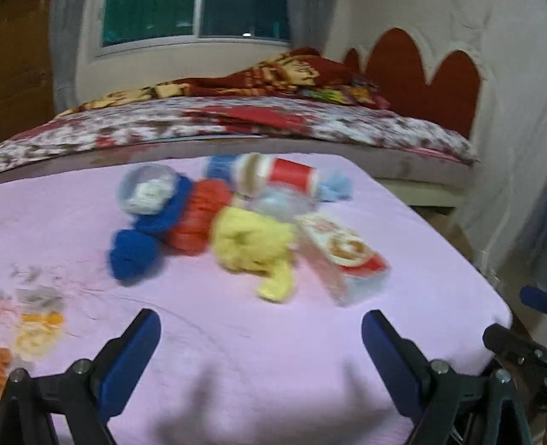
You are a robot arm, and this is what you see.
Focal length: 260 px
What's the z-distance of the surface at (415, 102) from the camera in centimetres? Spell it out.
One hundred fourteen centimetres.
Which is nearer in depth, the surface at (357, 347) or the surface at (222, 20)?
The surface at (357, 347).
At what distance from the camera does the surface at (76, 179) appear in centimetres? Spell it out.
Forty-three centimetres.
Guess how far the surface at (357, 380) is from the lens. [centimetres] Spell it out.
Sixteen centimetres.
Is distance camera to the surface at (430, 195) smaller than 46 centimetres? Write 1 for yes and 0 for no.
0
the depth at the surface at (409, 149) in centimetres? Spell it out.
Seventy-five centimetres.
